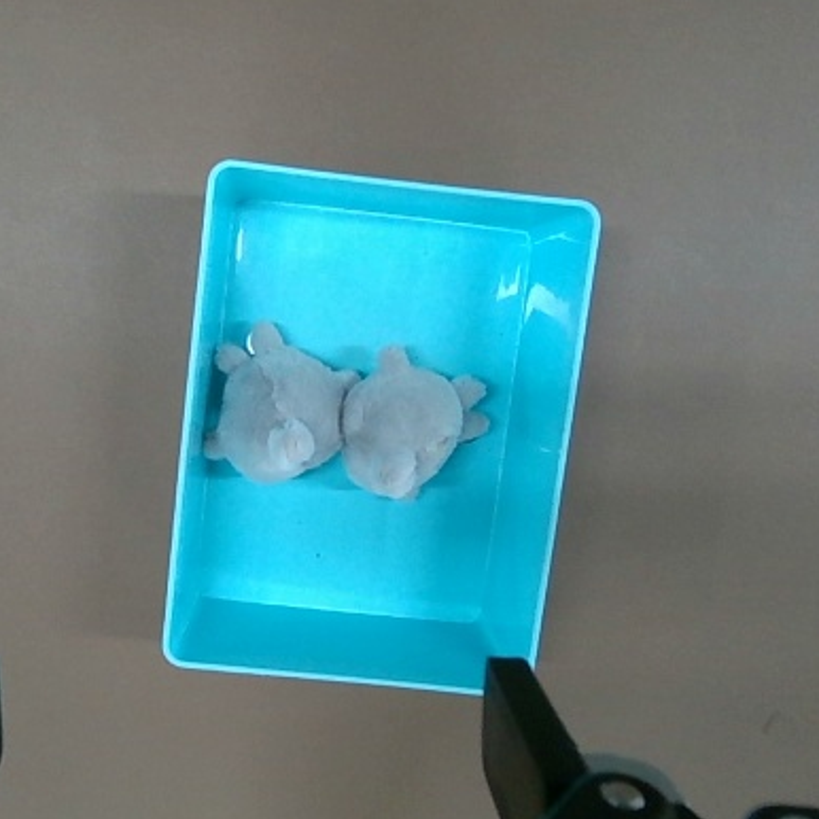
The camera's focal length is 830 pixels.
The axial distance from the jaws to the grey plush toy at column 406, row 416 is 0.38 m.
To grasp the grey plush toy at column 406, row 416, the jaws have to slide right.
